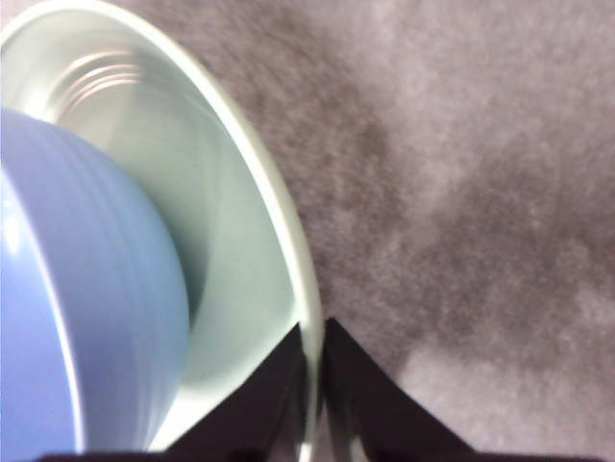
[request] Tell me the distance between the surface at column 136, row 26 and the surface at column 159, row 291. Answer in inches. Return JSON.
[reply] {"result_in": 2.9}
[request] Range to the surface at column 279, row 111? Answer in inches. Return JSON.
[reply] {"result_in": 5.0}
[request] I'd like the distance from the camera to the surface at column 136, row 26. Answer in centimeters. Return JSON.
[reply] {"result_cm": 12.1}
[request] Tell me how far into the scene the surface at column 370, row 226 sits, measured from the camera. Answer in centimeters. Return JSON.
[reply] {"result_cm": 11.6}
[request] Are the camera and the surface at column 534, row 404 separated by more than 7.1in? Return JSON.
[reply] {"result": false}
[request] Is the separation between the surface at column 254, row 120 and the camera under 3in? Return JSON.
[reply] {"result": false}
